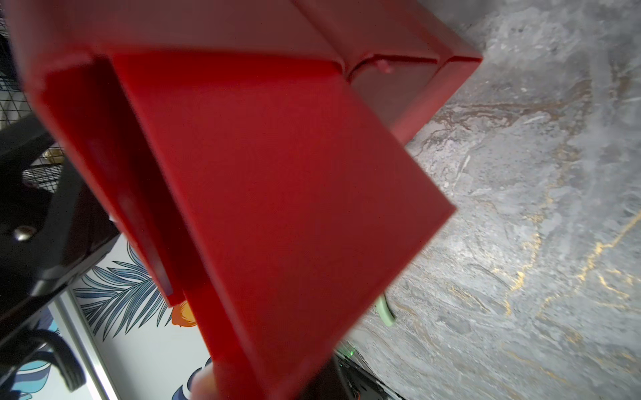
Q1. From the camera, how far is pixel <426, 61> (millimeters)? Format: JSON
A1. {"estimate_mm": 103}

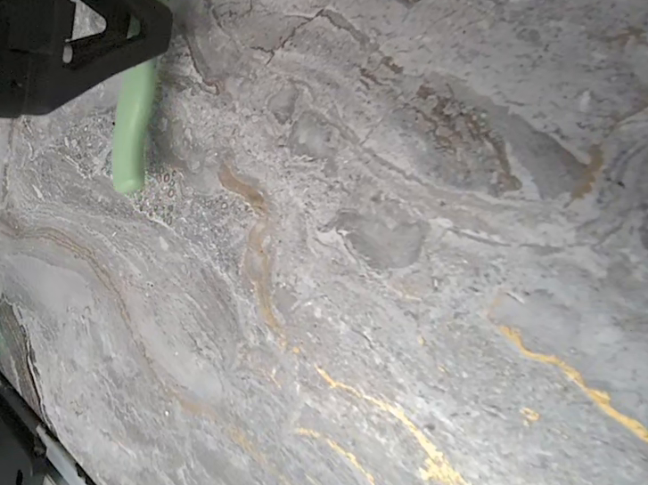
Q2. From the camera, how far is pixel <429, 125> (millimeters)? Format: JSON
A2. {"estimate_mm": 211}

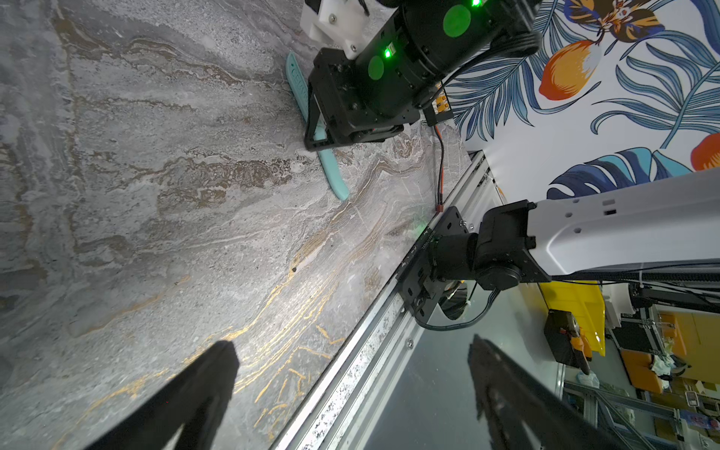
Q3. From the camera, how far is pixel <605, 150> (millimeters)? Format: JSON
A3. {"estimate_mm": 454}

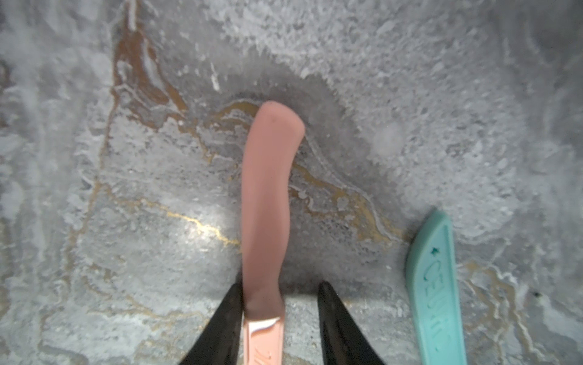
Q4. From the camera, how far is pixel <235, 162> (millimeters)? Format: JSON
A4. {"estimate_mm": 76}

